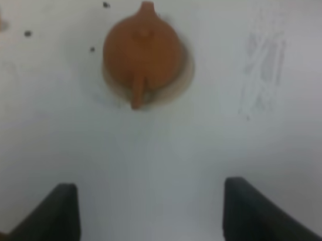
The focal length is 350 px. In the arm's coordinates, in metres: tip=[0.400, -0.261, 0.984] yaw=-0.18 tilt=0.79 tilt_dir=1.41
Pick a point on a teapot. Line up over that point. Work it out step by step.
Teapot: pixel (143, 52)
Going straight down, the gripper lands at: (144, 235)
Error right in the picture ≈ 0.002 m
Error up in the picture ≈ 0.173 m
Picture right, in the arm's axes = (cos(yaw), sin(yaw)) = (cos(-0.18), sin(-0.18)) = (0.984, -0.179)
Picture up, in the arm's axes = (-sin(yaw), cos(yaw)) = (0.179, 0.984)
Move = error right * picture right + error up * picture up = 0.002 * (0.984, -0.179) + 0.173 * (0.179, 0.984) = (0.033, 0.170) m
New position = tip + move = (0.400, -0.261) + (0.033, 0.170) = (0.433, -0.091) m
Distance to move = sqrt(0.033^2 + 0.170^2) = 0.173 m
Lined up already (within 0.02 m)? 0.173 >= 0.02, so no
